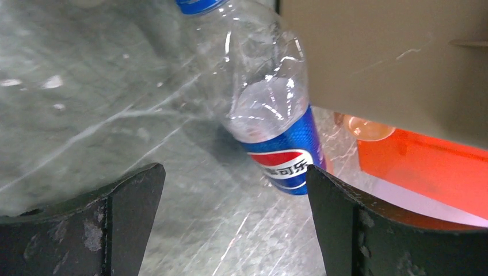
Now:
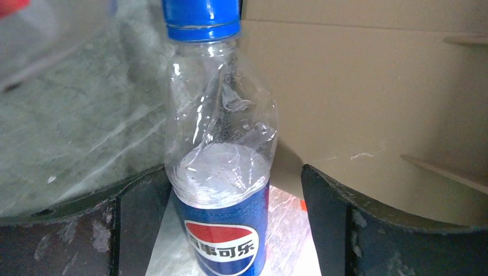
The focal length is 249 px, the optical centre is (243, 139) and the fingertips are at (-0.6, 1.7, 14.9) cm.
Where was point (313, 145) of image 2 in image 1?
[356, 56]
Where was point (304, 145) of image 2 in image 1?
[346, 59]
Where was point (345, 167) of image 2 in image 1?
[392, 68]
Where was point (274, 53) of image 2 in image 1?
out of view
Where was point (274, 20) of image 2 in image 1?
out of view
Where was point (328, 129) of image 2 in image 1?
[370, 37]
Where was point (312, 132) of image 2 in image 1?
[354, 44]
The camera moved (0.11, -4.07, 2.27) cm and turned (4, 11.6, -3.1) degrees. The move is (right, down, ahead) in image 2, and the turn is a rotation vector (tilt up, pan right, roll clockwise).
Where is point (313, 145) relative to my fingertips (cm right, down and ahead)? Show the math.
Match in image 1: (356, 56)
Lens distortion: small
Without the rotation = (356, 56) rotated by (-4, -11.6, 3.1) degrees = (302, 84)
Parallax in y = 84 − 145 = -61 px
Pixels from centre = 84 − 139 = -55 px
Depth = (focal length × move down − pixels from centre × move ahead) / parallax = (249 × (-4.07) − (-55) × 2.27) / (-61) = (-1013.43 − (-124.85)) / (-61) = -888.58 / (-61) = 14.6 cm
Right of the camera = (x − centre x) × depth / focal length = (313 − 243) × 14.6 / 249 = 4.1 cm
Down from the camera = (y − centre y) × depth / focal length = (145 − 139) × 14.6 / 249 = 0.4 cm
From the fingertips = (right, down, depth) − fingertips = (4.1, 0.4, 14.6) − (-0.6, 1.7, 14.9) = (4.7, -1.3, -0.3) cm
Would closing now pinch that exact spot? maybe
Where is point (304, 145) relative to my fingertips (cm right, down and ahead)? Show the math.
Match in image 1: (346, 59)
Lens distortion: small
Without the rotation = (346, 59) rotated by (-4, -11.6, 3.1) degrees = (293, 86)
Parallax in y = 86 − 145 = -59 px
Pixels from centre = 86 − 139 = -53 px
Depth = (focal length × move down − pixels from centre × move ahead) / parallax = (249 × (-4.07) − (-53) × 2.27) / (-59) = (-1013.43 − (-120.31)) / (-59) = -893.12 / (-59) = 15.1 cm
Right of the camera = (x − centre x) × depth / focal length = (304 − 243) × 15.1 / 249 = 3.7 cm
Down from the camera = (y − centre y) × depth / focal length = (145 − 139) × 15.1 / 249 = 0.4 cm
From the fingertips = (right, down, depth) − fingertips = (3.7, 0.4, 15.1) − (-0.6, 1.7, 14.9) = (4.3, -1.3, 0.2) cm
Would closing now pinch that exact spot? maybe
